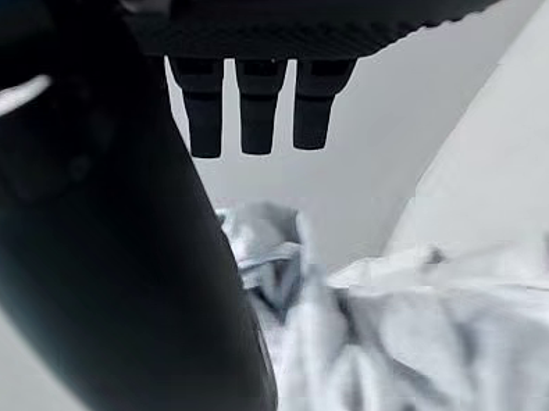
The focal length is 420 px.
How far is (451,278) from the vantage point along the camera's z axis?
26.5 cm

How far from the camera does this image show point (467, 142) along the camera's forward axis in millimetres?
524

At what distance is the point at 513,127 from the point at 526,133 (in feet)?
0.058

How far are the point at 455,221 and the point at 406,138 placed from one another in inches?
4.68

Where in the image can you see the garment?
[446, 383]

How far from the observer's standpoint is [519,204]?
45.1 centimetres

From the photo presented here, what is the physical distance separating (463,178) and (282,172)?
21.6cm

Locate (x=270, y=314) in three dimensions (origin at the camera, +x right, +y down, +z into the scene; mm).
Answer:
(-3, 62, 242)

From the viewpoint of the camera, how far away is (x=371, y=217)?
1.853 feet

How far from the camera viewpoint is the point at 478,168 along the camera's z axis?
50.1 centimetres

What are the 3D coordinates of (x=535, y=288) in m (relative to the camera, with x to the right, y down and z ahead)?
(0.132, 0.042, 0.228)

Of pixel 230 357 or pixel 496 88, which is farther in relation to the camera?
pixel 496 88

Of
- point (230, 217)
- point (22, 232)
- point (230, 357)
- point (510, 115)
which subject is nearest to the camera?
point (22, 232)

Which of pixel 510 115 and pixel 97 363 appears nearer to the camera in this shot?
pixel 97 363

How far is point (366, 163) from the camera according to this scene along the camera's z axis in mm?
556

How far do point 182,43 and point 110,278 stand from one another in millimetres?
40

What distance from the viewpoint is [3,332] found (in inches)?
21.31

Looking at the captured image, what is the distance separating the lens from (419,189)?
1.826 ft
